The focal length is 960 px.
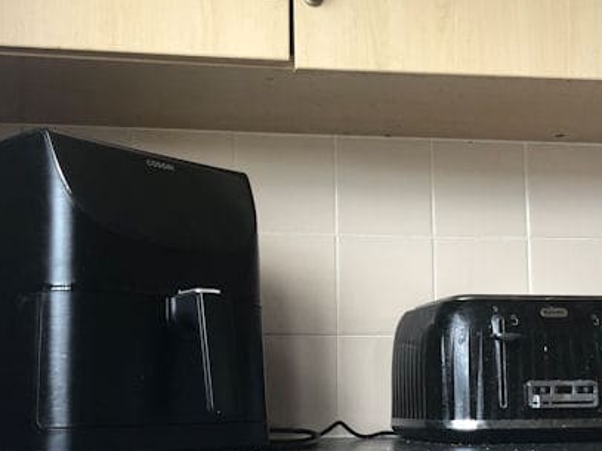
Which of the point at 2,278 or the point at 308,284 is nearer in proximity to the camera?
the point at 2,278

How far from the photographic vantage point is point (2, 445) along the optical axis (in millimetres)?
869

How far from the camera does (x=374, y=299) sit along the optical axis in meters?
1.34

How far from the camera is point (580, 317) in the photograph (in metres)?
1.09

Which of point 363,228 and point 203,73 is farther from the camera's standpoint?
point 363,228

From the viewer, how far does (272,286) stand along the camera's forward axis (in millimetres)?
1310

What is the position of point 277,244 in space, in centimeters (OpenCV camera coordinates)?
(-3, 3, 132)

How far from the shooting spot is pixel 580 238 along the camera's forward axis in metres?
1.41

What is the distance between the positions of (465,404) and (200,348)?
1.06 ft

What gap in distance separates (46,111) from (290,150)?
0.34 m

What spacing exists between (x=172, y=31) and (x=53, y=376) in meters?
0.40

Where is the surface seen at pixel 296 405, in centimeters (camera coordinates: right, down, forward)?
(-1, 25, 130)

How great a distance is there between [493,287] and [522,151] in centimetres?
21

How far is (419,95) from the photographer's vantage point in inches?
46.7

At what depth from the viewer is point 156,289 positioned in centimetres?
91

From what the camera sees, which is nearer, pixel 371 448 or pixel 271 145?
pixel 371 448

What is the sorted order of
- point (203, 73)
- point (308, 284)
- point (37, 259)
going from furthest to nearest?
point (308, 284), point (203, 73), point (37, 259)

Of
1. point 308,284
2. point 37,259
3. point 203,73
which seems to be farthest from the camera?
point 308,284

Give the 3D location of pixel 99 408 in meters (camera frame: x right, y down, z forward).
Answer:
(-0.18, 0.16, 0.85)

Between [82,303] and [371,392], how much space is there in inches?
22.6

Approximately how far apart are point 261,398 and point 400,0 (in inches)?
18.4

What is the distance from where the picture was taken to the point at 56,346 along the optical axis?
0.84 meters

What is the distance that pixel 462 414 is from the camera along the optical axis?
105 centimetres
